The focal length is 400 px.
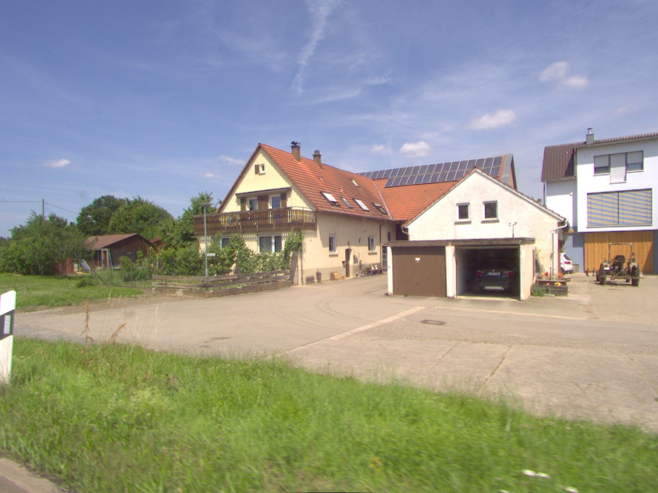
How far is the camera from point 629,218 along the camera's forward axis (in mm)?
28738

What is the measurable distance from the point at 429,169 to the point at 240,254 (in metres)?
23.7

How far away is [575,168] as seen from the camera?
30440 mm

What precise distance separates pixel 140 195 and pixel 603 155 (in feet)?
220

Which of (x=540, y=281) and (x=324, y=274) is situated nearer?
(x=540, y=281)

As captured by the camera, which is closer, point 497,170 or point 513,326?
point 513,326

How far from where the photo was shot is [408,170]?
140 feet

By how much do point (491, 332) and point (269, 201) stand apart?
66.1 feet

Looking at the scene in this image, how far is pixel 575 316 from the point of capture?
13.8m

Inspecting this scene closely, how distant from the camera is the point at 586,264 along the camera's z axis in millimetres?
30378

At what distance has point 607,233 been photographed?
29.6 meters

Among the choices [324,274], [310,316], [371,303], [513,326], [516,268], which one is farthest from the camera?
[324,274]

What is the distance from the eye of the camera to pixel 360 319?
12737 mm

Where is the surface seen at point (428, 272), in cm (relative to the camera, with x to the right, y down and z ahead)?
(455, 114, 1840)

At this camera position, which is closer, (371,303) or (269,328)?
(269,328)

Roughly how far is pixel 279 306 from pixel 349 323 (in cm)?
419

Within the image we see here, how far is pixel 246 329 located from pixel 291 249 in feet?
43.1

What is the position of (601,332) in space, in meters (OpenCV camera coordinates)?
(7.43, 2.26, 10.92)

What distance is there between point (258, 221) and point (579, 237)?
24066 mm

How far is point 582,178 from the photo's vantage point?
30.2 meters

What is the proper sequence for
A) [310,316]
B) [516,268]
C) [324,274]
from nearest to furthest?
1. [310,316]
2. [516,268]
3. [324,274]

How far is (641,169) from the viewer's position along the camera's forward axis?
28.5 m

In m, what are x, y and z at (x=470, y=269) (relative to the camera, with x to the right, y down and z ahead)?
(7.23, 1.15, 20.66)
